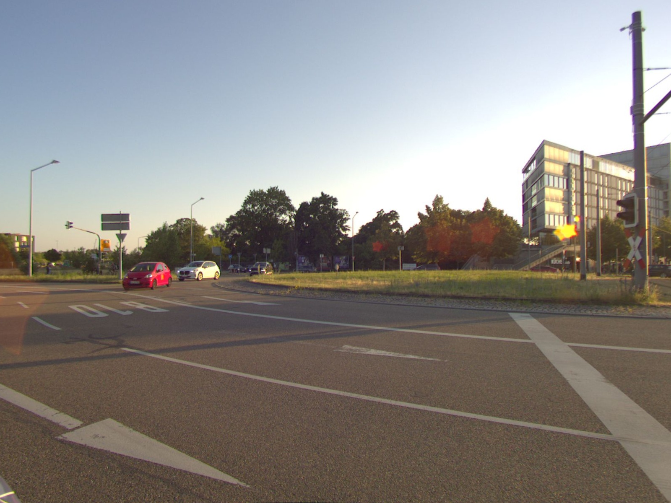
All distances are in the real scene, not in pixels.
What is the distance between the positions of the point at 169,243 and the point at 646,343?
62.4m

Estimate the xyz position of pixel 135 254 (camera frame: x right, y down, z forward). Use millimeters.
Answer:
(-29163, 377, 58851)

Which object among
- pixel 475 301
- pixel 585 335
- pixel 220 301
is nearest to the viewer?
pixel 585 335

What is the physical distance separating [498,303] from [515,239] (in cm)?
6277

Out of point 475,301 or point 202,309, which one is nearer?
point 202,309

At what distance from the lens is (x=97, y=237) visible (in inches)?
1966

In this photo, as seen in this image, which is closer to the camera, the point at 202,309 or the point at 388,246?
the point at 202,309

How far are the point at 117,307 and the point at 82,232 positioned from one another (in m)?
40.7

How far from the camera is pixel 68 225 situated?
4353cm

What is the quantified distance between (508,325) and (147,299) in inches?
510

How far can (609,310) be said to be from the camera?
37.2 feet

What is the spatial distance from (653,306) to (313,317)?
372 inches

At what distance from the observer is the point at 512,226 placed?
236 ft

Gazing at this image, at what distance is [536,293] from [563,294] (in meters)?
0.83

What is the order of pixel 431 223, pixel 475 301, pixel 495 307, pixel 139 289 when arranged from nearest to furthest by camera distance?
pixel 495 307
pixel 475 301
pixel 139 289
pixel 431 223

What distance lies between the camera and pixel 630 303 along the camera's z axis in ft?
40.8

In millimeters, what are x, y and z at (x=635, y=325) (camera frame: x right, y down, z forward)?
(6281, 1520, 9341)

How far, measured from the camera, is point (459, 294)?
48.0 ft

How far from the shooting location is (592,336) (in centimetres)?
799

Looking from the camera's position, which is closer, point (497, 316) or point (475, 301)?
point (497, 316)

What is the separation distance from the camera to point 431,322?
9.60 meters

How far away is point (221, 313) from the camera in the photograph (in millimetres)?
11235

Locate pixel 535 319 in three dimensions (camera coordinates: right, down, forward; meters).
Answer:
(4.62, 1.54, 10.11)
